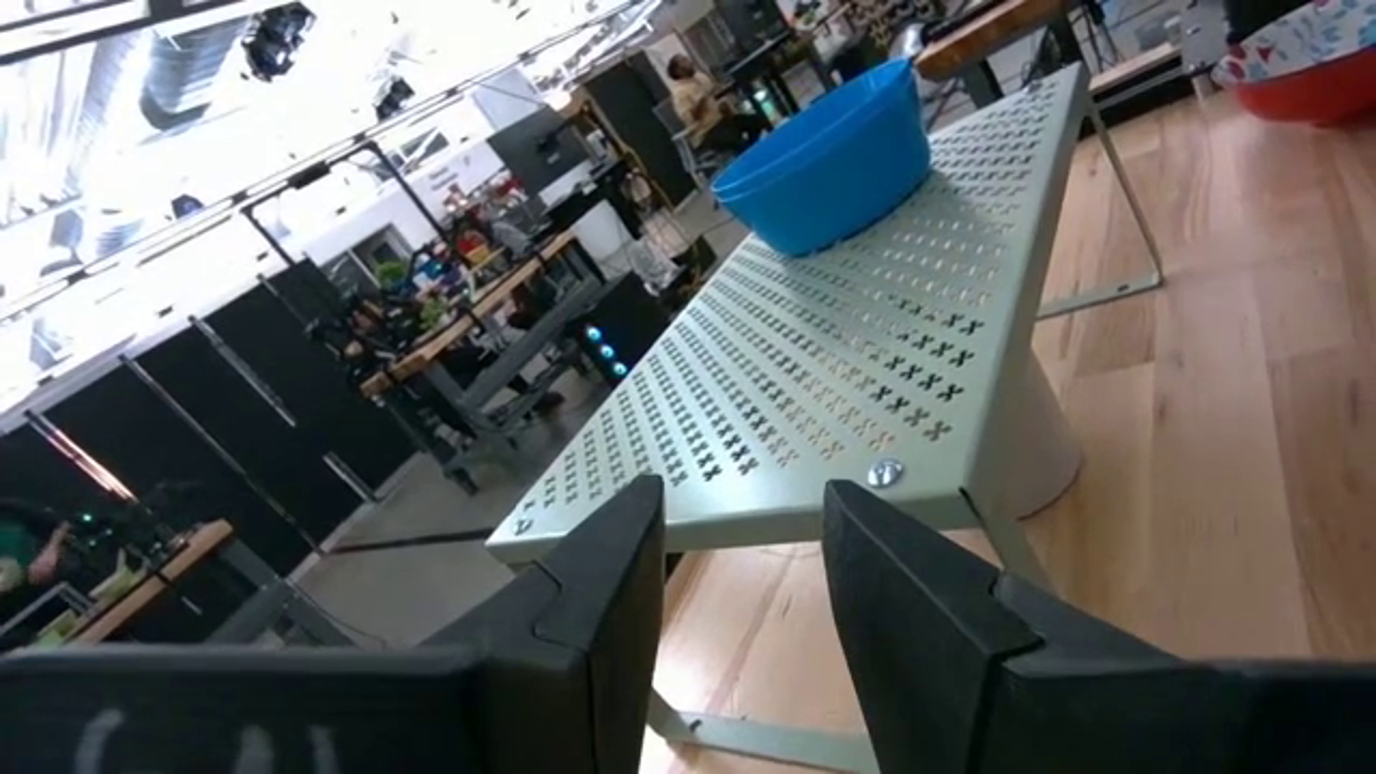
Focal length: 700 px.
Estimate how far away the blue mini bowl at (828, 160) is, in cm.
34.5
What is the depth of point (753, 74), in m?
4.307
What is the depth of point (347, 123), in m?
3.985
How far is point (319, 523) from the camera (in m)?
4.223
